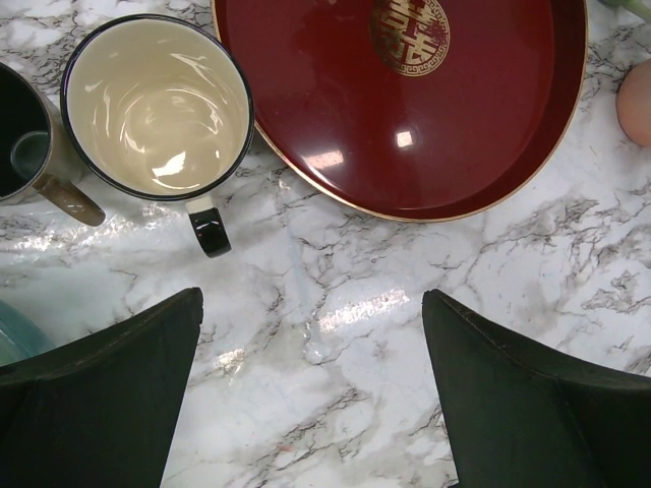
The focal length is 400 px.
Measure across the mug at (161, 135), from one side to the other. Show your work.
Actual size ≈ 8.6 cm
Edges: (122, 190), (224, 50)
Size in pixels = √((224 - 122)² + (190 - 50)²) = 173 px
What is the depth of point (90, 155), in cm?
18.7
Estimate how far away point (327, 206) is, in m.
0.306
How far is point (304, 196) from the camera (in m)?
0.301
